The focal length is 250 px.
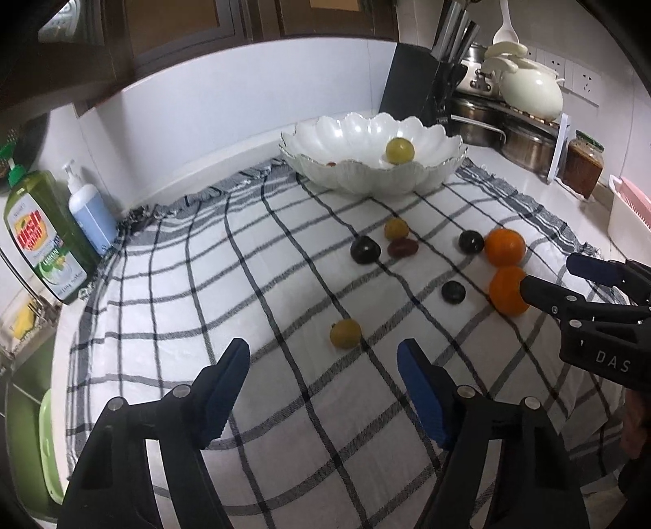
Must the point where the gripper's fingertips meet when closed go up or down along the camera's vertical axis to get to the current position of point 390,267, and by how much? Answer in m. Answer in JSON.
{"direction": "up", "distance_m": 0.043}

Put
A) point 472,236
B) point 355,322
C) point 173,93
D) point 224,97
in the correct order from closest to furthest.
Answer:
point 355,322
point 472,236
point 173,93
point 224,97

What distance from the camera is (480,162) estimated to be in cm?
39.6

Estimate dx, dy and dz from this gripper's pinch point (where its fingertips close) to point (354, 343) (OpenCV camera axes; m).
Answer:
(0.023, 0.014, 0.047)

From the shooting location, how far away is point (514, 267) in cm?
17.6

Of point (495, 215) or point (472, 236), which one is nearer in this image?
point (472, 236)

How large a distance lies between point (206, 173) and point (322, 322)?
358mm

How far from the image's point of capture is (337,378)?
168mm

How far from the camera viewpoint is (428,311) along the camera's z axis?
195 mm

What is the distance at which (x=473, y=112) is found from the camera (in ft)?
1.319

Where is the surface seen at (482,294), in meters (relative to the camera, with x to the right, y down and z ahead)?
(0.149, 0.016, 0.198)

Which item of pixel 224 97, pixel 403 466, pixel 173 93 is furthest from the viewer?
pixel 224 97

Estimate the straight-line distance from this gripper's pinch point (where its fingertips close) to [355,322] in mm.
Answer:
58

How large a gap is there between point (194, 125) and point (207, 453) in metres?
0.458

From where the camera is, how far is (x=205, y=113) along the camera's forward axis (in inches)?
12.98

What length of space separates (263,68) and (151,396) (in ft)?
1.671

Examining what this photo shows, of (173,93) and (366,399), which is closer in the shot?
(366,399)

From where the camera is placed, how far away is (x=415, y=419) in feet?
0.460

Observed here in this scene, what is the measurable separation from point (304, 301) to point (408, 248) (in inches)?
4.42

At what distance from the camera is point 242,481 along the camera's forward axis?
0.393 feet

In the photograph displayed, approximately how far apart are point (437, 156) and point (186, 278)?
408 mm

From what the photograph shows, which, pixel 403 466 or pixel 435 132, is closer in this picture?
pixel 403 466

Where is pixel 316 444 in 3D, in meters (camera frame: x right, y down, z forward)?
(-0.004, 0.110, 0.137)

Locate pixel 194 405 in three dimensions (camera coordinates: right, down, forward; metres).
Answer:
(-0.040, 0.040, 0.064)

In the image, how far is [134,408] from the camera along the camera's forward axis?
5.8 centimetres

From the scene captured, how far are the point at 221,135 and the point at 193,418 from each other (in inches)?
17.96

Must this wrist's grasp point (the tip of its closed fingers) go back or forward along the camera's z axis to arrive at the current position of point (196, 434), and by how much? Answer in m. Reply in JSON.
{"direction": "back", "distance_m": 0.075}
